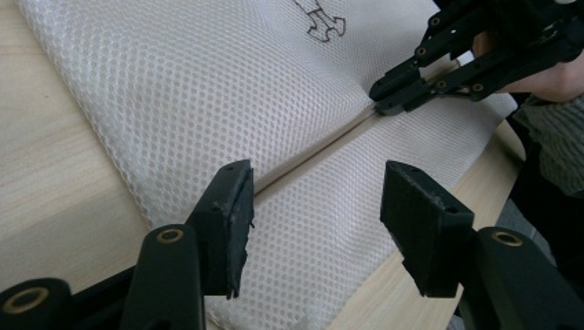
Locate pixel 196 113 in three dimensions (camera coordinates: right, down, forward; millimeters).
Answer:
(-50, -27, 157)

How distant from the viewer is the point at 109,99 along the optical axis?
0.471 ft

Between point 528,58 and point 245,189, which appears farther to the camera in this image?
point 528,58

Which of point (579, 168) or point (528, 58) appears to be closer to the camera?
point (528, 58)

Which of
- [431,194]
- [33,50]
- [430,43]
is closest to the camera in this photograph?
[431,194]

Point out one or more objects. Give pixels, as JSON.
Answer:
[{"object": "white mesh bag", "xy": [205, 90]}]

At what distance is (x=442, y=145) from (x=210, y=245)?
0.810ft

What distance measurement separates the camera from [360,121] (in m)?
0.228

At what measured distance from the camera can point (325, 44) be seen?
0.796 feet

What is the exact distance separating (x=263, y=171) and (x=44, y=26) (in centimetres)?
12.6

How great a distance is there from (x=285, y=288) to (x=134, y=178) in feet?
0.289

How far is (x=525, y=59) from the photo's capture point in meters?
0.182

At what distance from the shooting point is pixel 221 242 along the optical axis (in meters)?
0.074

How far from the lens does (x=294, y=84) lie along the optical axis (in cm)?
19.5

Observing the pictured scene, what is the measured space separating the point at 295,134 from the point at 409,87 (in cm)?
10.1

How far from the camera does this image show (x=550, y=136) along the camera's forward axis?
0.279 metres

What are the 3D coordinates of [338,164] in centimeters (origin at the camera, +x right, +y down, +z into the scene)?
(3.2, 0.0, 20.0)

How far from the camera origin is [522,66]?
182mm
